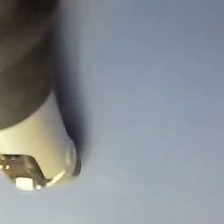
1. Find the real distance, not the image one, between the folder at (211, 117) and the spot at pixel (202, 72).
2.0 cm.
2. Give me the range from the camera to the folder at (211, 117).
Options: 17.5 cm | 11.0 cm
11.0 cm
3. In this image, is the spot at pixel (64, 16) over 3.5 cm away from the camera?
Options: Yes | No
Yes
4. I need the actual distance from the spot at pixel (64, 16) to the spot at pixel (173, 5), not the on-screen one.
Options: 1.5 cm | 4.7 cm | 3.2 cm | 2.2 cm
3.2 cm
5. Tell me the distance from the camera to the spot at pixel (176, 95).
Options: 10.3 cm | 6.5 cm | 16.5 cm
10.3 cm
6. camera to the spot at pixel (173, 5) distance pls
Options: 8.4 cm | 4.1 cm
8.4 cm
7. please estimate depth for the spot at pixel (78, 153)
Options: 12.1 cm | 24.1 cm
12.1 cm
